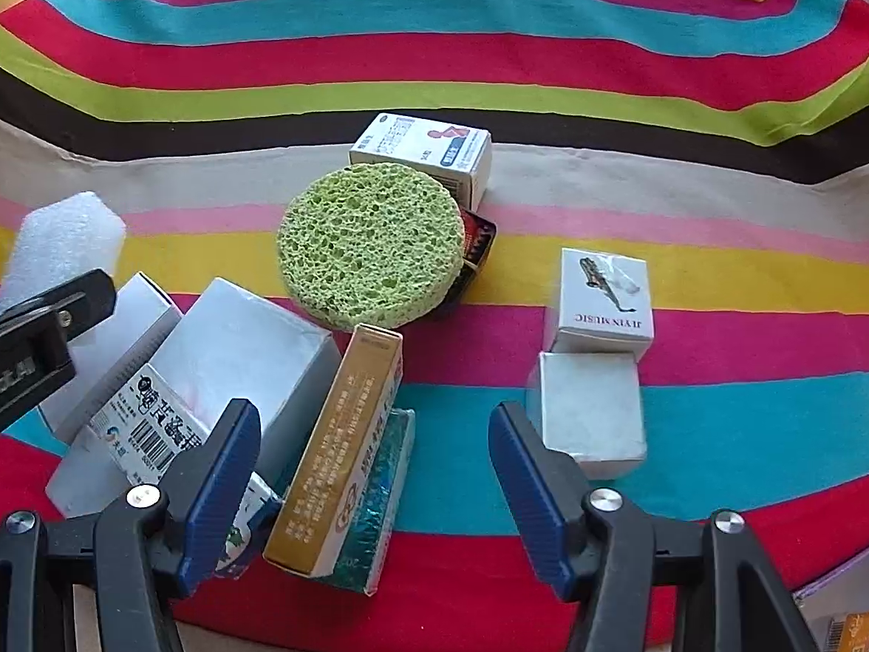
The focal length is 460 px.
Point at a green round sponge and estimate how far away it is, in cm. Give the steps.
Pixel: (372, 246)
Endpoints: (276, 253), (464, 240)
Size in pixels = √((464 - 276)² + (253 - 240)²) = 188 px
Actual size ≈ 7.6 cm
Distance from the camera = focal length × actual size / size in pixels = 460 × 7.6 / 188 = 18.6 cm
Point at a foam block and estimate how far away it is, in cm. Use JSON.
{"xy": [59, 239], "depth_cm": 14.5}
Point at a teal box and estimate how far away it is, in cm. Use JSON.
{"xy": [384, 505], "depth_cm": 14.1}
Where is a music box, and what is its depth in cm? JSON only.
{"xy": [601, 302], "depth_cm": 15.9}
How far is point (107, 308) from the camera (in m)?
0.147
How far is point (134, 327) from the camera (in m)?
0.178
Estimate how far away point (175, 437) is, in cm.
12.9
